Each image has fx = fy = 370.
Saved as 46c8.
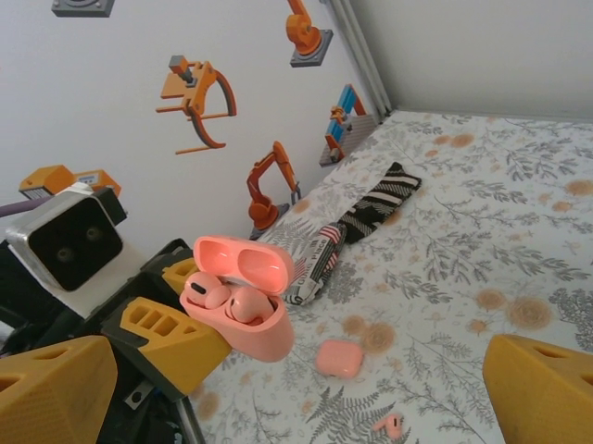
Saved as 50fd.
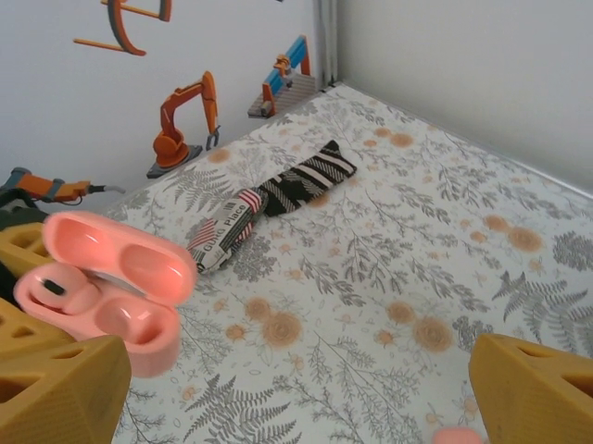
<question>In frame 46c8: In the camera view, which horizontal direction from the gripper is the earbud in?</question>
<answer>left</answer>
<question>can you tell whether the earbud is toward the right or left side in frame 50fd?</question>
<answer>left</answer>
